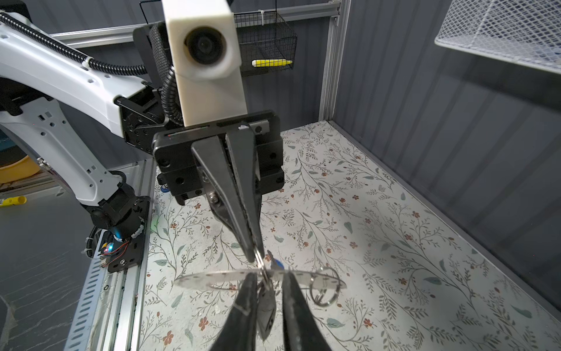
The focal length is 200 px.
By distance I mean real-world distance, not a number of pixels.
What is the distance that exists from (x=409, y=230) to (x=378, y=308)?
0.666ft

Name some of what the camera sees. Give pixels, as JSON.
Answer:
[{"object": "small silver keyring", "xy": [260, 263]}, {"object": "small blue tag", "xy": [278, 263]}, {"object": "thin perforated metal disc", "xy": [212, 278]}]

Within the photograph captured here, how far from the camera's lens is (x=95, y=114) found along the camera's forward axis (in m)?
0.25

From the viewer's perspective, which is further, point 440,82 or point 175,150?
point 440,82

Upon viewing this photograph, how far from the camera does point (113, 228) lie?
0.47m

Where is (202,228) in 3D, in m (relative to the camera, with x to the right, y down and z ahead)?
(-0.178, 0.143, 0.519)

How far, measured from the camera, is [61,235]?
1.730 ft

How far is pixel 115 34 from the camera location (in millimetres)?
526

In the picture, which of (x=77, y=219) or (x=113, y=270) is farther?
(x=77, y=219)

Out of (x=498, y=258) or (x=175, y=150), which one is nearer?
(x=175, y=150)

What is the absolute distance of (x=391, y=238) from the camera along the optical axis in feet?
1.53

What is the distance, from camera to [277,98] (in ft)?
2.57

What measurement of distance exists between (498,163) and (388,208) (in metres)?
0.22

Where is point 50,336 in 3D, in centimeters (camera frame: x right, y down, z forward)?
(-41.4, 29.4, 37.1)

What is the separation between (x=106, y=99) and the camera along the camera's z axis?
0.748ft

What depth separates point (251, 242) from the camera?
0.11 metres

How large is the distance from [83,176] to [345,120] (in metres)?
0.83

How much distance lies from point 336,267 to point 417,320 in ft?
0.50
